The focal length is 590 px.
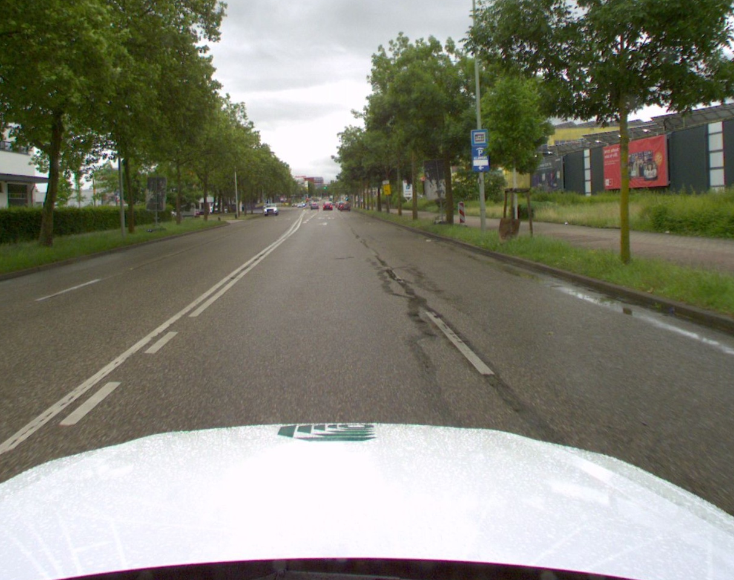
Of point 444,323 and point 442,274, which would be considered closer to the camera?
point 444,323

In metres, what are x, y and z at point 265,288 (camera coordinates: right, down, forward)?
(-1.85, -0.05, 10.41)

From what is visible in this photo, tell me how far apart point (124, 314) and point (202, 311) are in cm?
116

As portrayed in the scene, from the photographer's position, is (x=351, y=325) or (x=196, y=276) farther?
(x=196, y=276)

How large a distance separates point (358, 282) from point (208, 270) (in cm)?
433

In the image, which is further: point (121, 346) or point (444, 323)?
point (444, 323)

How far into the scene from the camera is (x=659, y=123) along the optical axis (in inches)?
1716

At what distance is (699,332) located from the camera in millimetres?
7120

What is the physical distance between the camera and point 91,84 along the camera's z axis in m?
12.8

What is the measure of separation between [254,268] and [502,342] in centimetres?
818

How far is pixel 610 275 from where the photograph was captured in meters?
10.7

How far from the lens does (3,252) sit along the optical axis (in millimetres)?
17907

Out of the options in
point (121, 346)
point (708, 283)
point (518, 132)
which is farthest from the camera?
point (518, 132)

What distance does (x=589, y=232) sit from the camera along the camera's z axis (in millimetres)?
21568

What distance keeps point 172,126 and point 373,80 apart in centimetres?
1580

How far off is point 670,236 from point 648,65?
26.9 feet

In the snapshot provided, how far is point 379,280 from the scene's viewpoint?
1153cm

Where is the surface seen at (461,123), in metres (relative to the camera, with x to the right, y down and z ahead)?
(3.75, -6.77, 23.67)

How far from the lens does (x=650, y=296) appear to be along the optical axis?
9138 mm

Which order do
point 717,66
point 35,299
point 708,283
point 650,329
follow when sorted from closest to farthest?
1. point 650,329
2. point 708,283
3. point 35,299
4. point 717,66

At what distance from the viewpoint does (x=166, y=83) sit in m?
20.8

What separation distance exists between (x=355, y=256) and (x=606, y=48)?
8.06 m

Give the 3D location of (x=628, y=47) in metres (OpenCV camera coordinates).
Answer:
(4.52, -4.20, 10.15)
